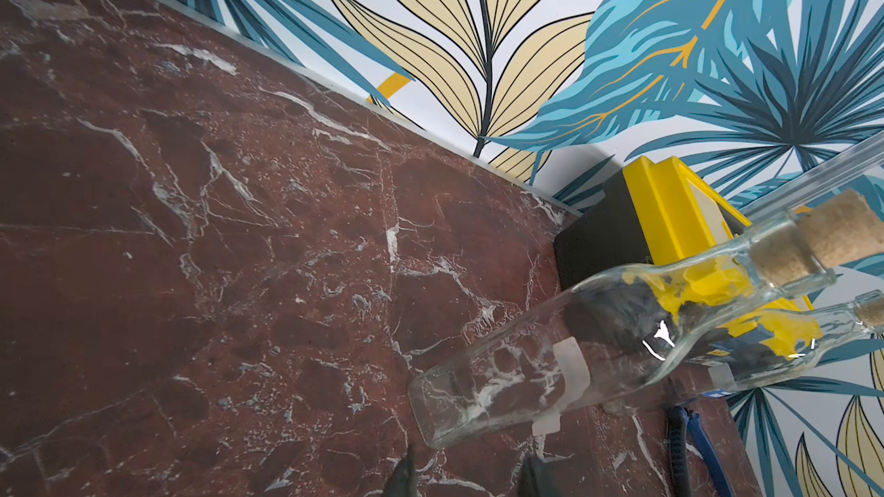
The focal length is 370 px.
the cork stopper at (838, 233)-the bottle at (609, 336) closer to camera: The cork stopper.
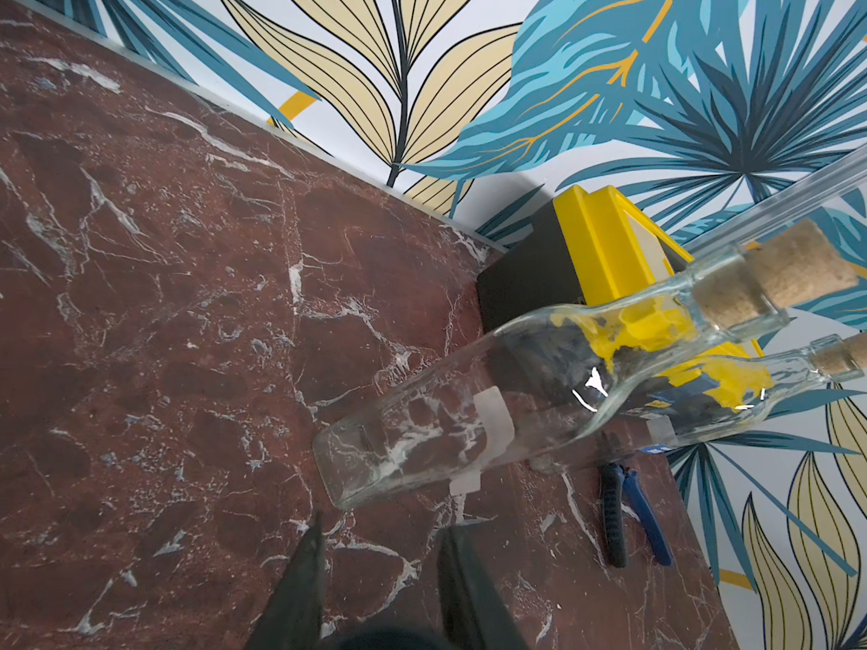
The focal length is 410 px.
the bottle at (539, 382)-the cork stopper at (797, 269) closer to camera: The cork stopper.
